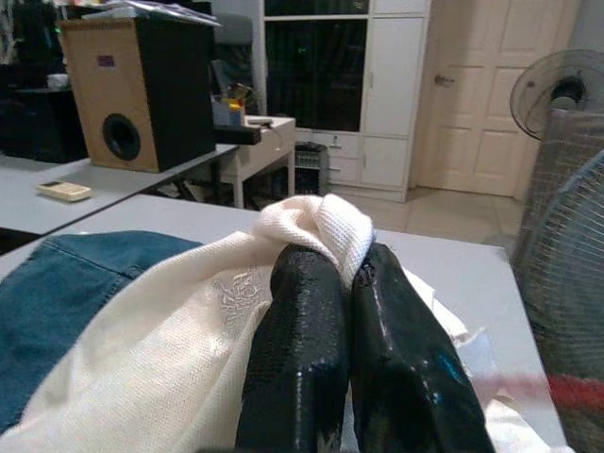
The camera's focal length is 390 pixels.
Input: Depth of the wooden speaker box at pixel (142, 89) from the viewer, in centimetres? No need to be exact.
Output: about 83 cm
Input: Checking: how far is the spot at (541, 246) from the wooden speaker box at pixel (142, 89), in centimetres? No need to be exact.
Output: about 83 cm
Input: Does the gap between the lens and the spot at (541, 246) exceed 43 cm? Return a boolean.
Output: true
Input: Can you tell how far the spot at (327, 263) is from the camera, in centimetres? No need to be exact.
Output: about 8 cm
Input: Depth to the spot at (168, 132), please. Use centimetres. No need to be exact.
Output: about 89 cm
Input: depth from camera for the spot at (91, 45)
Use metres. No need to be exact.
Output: about 0.84 m
